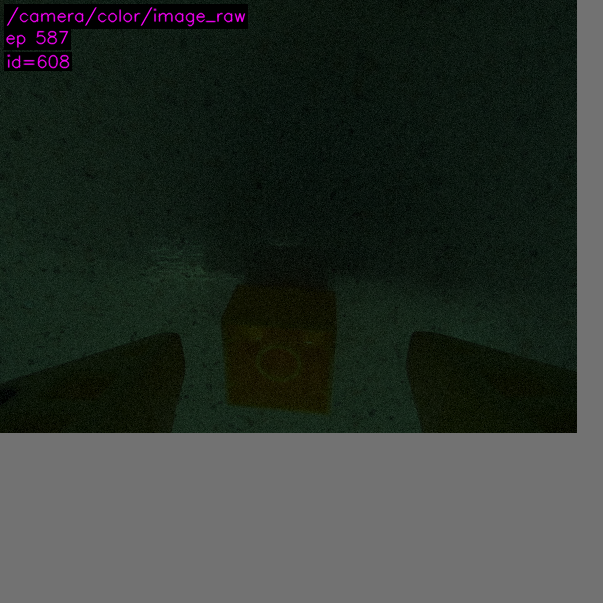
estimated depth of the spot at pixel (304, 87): 9 cm
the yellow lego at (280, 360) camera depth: 10 cm
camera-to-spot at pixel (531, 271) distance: 11 cm
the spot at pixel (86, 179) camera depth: 11 cm
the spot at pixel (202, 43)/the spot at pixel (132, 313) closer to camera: the spot at pixel (202, 43)
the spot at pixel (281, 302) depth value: 10 cm
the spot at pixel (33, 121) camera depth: 11 cm
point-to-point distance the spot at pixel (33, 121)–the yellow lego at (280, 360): 10 cm
